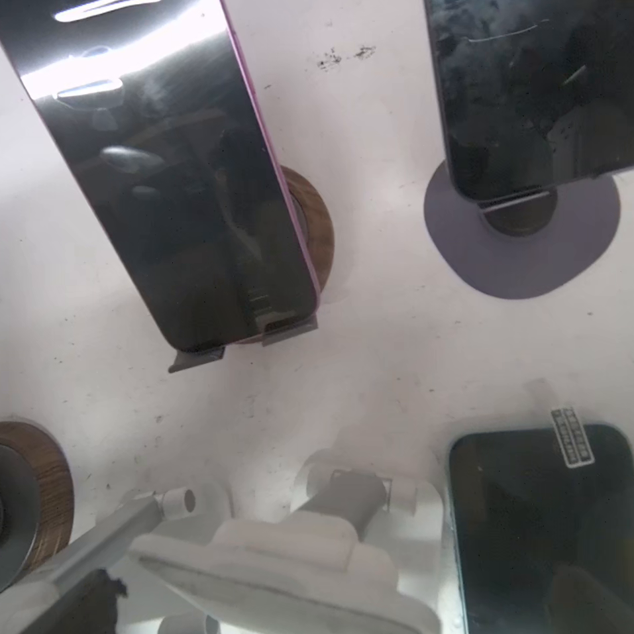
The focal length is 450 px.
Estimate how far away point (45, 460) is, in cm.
23.3
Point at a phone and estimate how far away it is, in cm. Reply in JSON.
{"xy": [108, 18], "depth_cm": 13.8}
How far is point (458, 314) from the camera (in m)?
0.209
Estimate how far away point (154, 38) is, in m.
0.140
